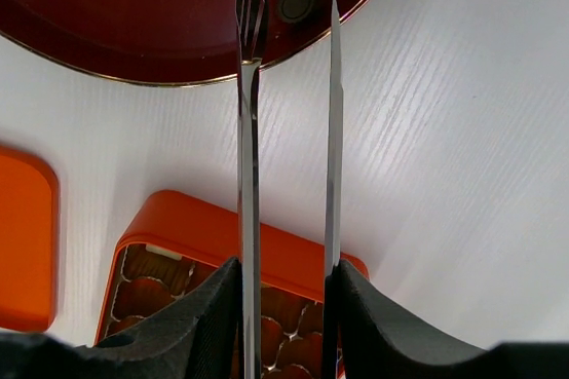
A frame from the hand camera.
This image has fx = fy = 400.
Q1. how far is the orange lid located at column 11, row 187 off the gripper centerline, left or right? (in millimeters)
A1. left 203 millimeters

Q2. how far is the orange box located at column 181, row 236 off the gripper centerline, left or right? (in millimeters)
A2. left 70 millimeters

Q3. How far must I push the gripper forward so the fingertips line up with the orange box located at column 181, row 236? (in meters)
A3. around 0.069 meters

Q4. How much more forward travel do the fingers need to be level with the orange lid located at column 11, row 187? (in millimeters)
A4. around 116 millimeters

